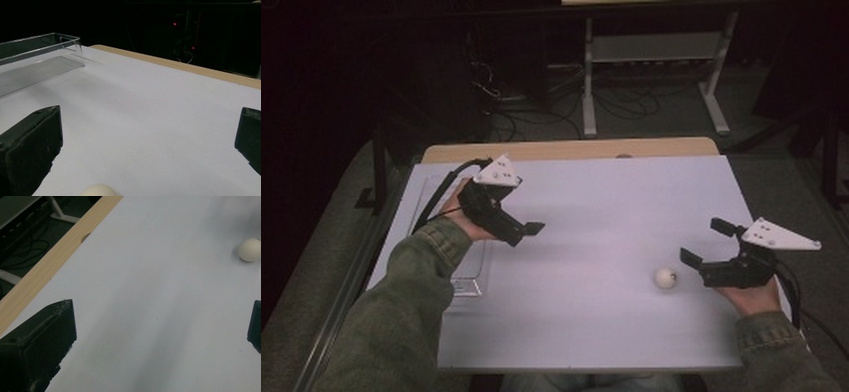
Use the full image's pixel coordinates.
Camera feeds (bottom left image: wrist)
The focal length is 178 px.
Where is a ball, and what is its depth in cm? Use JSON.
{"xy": [251, 249], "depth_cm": 29.6}
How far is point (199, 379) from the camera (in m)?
0.237
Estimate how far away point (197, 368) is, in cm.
24.4
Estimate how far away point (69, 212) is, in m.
1.804
